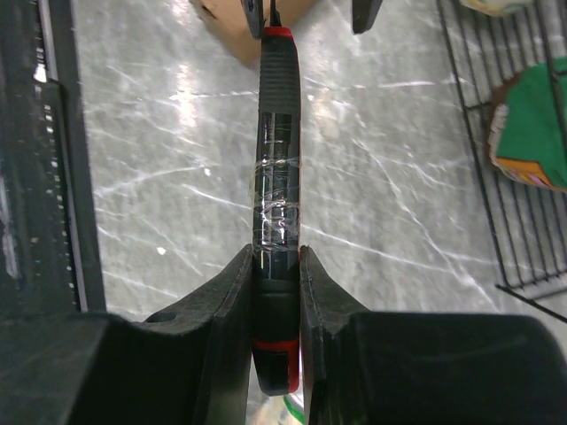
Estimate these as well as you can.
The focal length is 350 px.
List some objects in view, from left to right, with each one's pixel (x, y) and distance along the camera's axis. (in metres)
1. green packaged item: [526, 143], 0.311 m
2. black wire rack: [528, 224], 0.401 m

